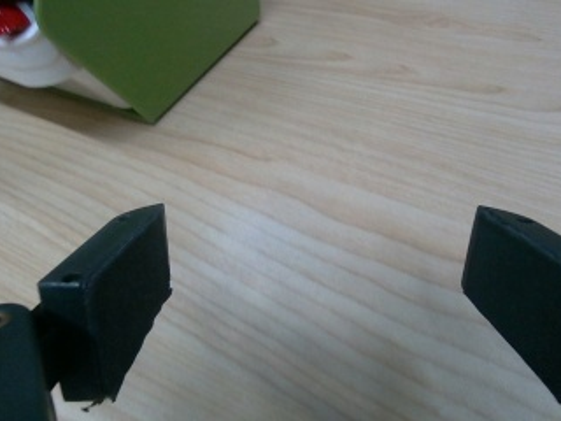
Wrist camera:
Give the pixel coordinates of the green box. (144, 44)
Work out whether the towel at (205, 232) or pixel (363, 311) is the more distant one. I'd need a view that shows the towel, and this one doesn't.
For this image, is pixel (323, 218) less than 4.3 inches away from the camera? no
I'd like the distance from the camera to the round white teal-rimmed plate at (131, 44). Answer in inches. There isn't a round white teal-rimmed plate in this view.
